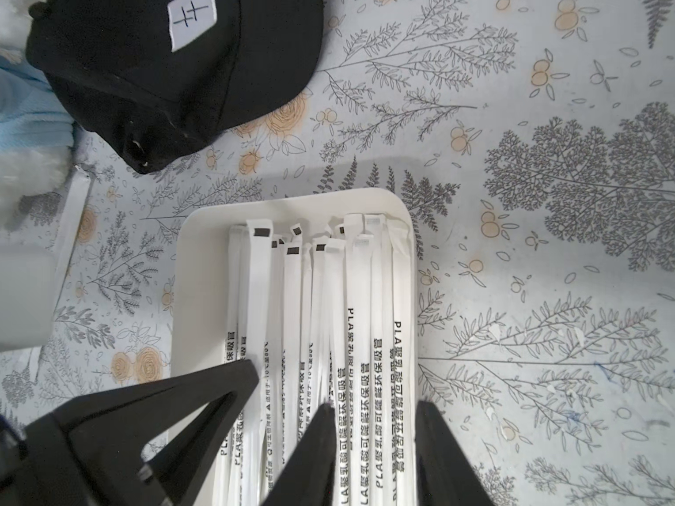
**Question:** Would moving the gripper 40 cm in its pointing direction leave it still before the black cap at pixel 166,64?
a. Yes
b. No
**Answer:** b

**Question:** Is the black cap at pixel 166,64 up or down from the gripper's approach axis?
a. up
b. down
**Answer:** a

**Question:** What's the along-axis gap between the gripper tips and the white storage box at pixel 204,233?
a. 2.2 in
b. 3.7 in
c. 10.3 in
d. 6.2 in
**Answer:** d

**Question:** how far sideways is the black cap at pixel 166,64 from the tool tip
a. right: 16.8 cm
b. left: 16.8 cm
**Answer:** b

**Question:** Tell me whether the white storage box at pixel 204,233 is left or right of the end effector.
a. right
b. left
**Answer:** b

